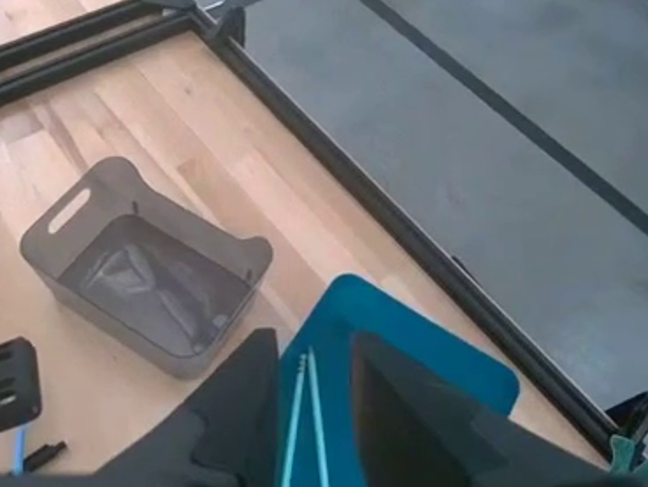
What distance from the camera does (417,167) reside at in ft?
6.299

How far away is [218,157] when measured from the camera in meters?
0.669

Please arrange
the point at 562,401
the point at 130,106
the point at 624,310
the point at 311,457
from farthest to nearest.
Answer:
the point at 624,310
the point at 130,106
the point at 562,401
the point at 311,457

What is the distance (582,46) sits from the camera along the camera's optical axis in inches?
95.58

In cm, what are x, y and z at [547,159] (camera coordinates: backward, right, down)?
(-204.6, 75.3, -28.6)

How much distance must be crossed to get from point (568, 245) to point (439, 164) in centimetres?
46.9

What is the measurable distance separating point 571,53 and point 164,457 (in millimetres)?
2645

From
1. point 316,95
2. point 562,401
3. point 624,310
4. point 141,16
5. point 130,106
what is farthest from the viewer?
point 316,95

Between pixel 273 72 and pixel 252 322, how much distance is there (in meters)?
1.643

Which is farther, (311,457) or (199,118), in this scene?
(199,118)

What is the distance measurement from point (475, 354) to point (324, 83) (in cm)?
169.3

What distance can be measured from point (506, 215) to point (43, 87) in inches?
59.66

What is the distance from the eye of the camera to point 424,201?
1851mm

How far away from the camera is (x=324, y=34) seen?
2.210m

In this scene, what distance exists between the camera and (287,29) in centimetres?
219.5

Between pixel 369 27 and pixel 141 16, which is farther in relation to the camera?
pixel 369 27

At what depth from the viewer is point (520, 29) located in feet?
7.969

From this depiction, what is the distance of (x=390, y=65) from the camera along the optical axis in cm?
217.6

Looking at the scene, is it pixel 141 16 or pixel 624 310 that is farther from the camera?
pixel 624 310

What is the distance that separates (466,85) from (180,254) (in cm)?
182.4

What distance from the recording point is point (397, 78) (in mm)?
2146

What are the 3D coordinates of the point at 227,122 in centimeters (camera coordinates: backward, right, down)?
(-70.0, -12.0, -14.9)

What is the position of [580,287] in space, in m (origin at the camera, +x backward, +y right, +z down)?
(-1.778, 0.757, 0.133)
